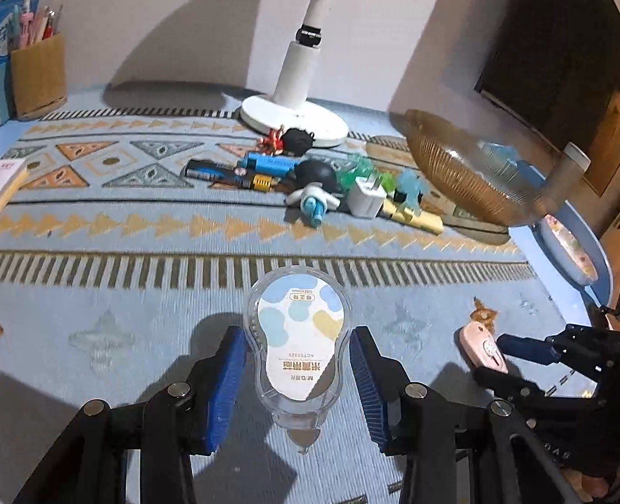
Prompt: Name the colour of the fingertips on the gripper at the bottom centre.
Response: Dark blue

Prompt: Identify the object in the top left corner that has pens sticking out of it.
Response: It is a brown pen holder.

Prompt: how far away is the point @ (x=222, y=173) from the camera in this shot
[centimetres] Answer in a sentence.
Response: That's 25.0 centimeters.

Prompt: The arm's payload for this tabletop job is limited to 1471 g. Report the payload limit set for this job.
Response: The payload limit is 1471 g.

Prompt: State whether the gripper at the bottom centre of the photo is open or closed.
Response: The gripper is open, with its two fingertips apart.

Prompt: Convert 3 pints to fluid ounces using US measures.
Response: 3 US pints is 48 US fluid ounces.

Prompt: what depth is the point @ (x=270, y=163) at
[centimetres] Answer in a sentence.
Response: The depth is 28.0 centimeters.

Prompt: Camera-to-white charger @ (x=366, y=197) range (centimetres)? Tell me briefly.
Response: 26.2 centimeters from the camera.

